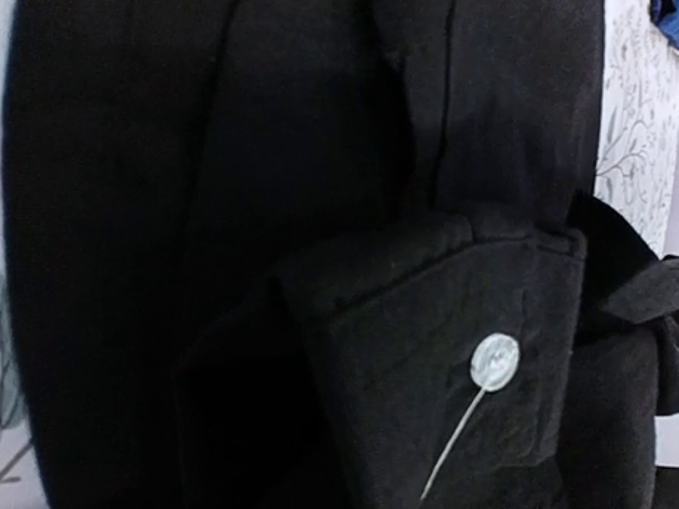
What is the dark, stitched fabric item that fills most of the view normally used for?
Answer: Being worn as clothing
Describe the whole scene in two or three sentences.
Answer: Dark, nearly black fabric with visible seams and folds fills most of the view. A small, pale round disc with a thin light line trailing from it sits on a folded section near the bottom. At the edges, a white surface with a grey branch-like pattern shows, along with a bit of blue in the top right corner.
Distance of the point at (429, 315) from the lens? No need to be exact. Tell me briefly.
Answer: The point at (429, 315) lies at roughly 8 cm from the camera.
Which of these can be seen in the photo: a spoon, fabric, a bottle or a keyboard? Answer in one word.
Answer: Fabric
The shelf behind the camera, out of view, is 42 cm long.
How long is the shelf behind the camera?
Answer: The shelf behind the camera is 42 cm long.
